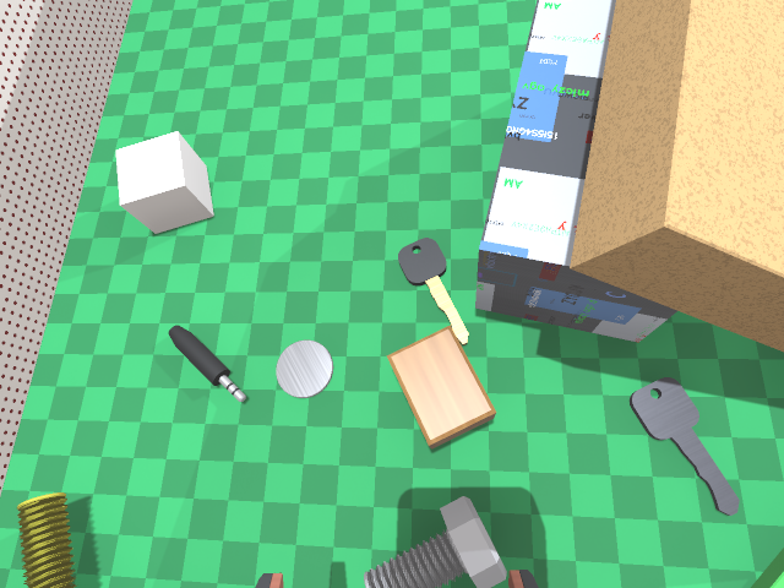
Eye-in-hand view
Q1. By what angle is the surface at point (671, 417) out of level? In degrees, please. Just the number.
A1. 0

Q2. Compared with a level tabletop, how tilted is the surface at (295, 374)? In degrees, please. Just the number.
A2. 0

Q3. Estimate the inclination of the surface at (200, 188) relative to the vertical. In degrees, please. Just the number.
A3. 0

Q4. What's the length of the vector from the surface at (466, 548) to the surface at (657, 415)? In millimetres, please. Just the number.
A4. 86

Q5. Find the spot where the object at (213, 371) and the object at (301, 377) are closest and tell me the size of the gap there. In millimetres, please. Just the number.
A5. 14

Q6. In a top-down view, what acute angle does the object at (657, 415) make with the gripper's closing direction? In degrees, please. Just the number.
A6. 66

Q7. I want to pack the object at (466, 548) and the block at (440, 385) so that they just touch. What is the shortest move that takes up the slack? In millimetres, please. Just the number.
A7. 20

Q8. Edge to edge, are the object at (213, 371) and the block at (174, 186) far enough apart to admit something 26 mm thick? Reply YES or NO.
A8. YES

